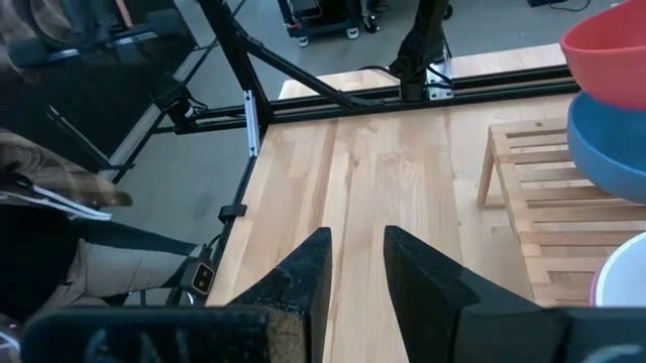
For the jaws to reach the red bowl near (618, 81), they need to travel 21.7 cm to the right, 4.2 cm up and 16.6 cm forward.
The separation between the fingertips and the blue bowl near (607, 127) measures 38.2 cm.
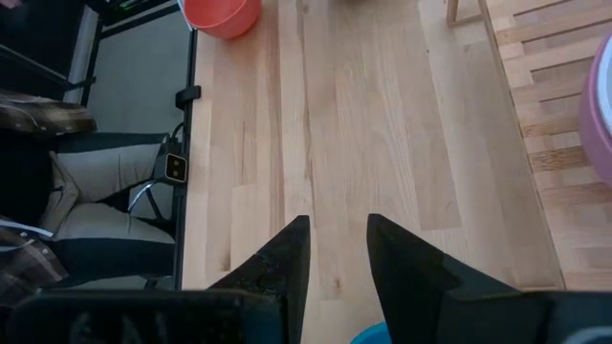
For the jaws to reach the pink bowl near (596, 139), they need to travel 14.4 cm to the right, 1.6 cm up and 6.4 cm forward.
